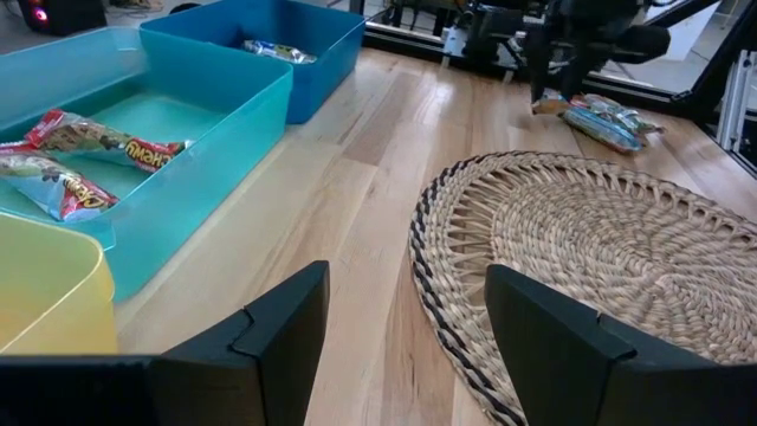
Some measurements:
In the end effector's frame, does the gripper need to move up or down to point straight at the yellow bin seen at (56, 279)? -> down
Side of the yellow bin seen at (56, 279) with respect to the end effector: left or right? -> left
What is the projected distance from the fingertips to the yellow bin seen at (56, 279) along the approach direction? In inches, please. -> ~2.2 inches
